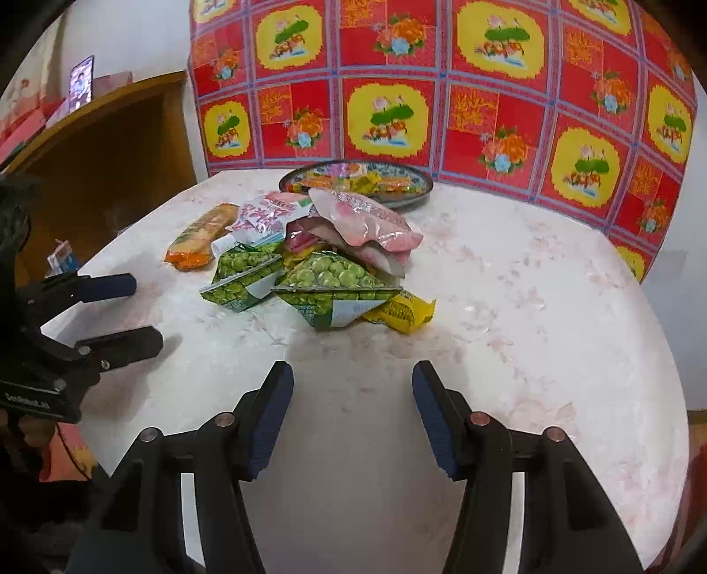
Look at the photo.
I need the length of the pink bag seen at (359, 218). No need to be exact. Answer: 64 millimeters
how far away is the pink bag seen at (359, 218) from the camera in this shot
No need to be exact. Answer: 142 millimeters
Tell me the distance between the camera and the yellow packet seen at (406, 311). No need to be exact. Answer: 135 millimeters
